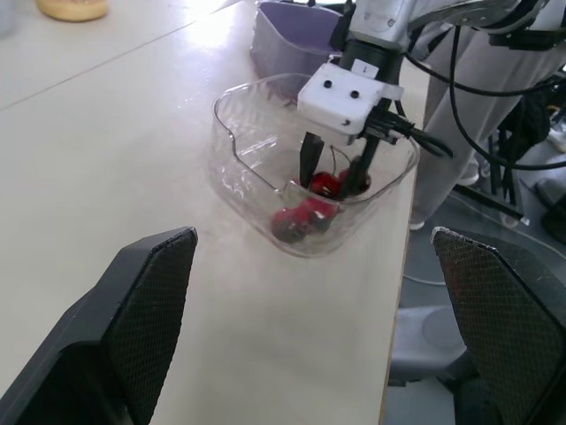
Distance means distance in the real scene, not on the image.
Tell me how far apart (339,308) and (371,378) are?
0.052 meters

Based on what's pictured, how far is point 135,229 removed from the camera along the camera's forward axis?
262 millimetres

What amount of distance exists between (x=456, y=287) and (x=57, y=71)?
440mm

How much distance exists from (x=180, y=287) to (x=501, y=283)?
0.073 m

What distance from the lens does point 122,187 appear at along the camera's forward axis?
0.287 metres

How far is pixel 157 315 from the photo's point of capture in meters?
0.073

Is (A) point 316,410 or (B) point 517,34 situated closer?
(A) point 316,410

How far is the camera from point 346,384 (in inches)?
8.78

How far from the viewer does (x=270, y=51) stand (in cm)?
43.2

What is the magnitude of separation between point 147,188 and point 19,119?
0.139m

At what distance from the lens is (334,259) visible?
29.3 centimetres

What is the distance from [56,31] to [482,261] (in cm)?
53.2

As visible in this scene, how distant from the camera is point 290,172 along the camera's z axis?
1.163 feet

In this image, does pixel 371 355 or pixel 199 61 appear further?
pixel 199 61

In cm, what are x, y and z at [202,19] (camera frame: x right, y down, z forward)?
(-13.0, -31.0, 55.5)

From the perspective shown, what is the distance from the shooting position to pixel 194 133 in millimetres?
356

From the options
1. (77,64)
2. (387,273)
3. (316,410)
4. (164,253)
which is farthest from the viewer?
(77,64)

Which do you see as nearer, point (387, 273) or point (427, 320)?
point (387, 273)

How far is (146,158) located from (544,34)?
38.4 centimetres

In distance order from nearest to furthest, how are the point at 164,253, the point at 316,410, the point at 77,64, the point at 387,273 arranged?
the point at 164,253, the point at 316,410, the point at 387,273, the point at 77,64

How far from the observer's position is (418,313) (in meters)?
0.435

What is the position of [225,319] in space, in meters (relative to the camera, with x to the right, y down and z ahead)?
(-0.039, 0.071, 0.232)

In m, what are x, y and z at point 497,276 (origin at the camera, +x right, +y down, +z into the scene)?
(0.045, 0.013, 0.073)
